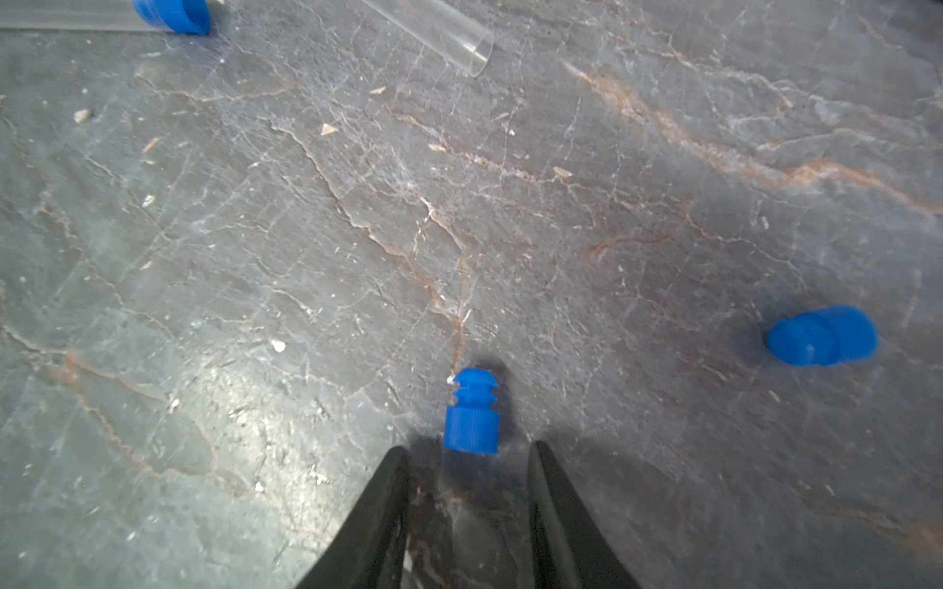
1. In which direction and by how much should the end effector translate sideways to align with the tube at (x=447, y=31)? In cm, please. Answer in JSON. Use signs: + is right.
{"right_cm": -0.8}
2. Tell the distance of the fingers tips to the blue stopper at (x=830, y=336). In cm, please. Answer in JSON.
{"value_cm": 11.4}
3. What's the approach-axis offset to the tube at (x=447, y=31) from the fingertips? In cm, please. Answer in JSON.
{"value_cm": 10.3}
